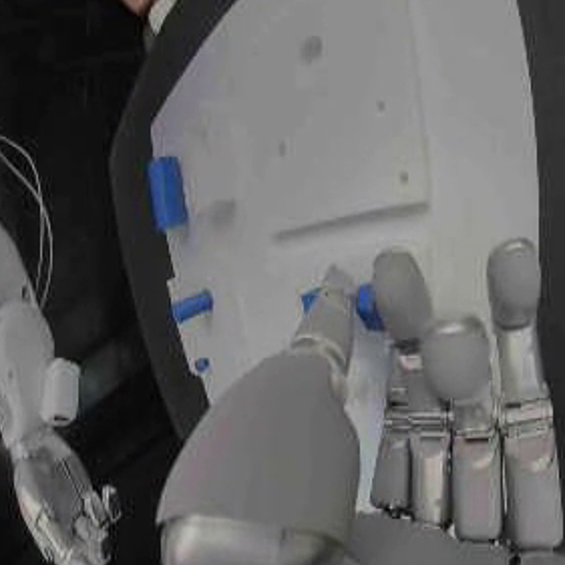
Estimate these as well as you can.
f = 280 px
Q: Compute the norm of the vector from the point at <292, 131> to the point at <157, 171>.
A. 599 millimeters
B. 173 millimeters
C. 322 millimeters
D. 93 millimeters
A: B
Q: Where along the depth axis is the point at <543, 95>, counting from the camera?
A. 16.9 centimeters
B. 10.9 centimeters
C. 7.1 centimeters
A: C
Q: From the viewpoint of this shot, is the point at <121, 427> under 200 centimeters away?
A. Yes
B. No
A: A
